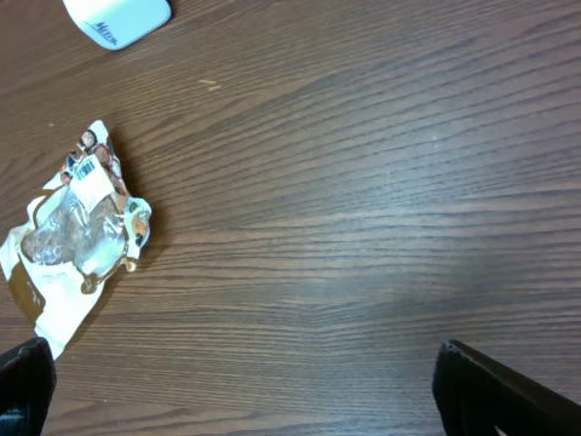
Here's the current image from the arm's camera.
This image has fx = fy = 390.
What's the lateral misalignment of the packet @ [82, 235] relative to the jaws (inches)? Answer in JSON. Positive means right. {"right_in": -6.4}
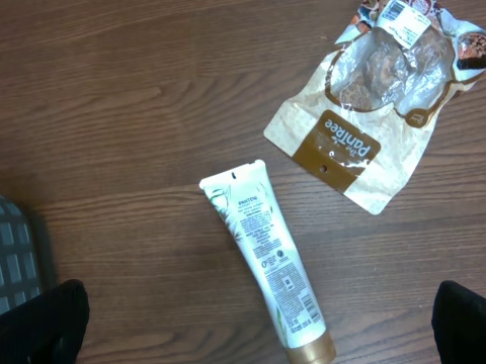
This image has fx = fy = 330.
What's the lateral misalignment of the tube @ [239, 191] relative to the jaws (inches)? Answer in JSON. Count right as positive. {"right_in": -0.7}
